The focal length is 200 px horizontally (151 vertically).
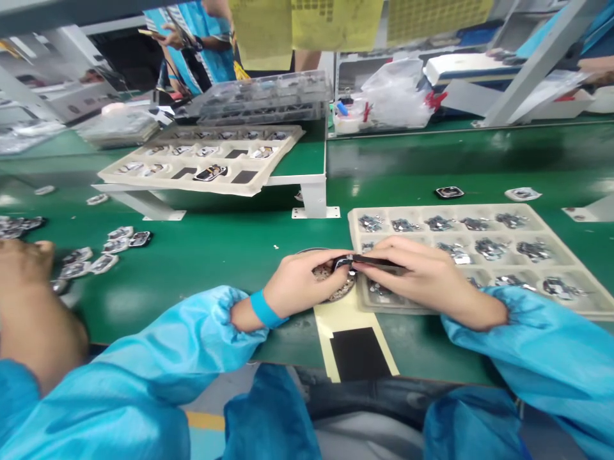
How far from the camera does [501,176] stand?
0.785 m

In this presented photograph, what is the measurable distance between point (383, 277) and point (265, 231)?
10.15 inches

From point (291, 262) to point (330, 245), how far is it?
162 mm

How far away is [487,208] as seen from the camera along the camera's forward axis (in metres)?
0.355

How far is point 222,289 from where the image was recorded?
0.884 ft

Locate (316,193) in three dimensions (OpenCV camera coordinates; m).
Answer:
(0.015, -0.082, 0.333)

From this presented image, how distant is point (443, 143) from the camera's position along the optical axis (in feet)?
2.200

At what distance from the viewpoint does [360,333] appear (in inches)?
10.62

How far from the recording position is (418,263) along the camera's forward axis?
0.204 m

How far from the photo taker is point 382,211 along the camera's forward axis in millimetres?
379

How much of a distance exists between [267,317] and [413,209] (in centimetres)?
33.9

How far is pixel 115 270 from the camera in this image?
0.385 meters

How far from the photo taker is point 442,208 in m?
0.366

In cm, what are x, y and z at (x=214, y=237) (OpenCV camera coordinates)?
(-19.3, 2.0, 41.2)

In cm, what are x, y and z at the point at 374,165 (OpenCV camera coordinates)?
(25.4, -32.3, 75.4)

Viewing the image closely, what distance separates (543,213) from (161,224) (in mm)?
1457

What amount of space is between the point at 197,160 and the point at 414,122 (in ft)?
2.082
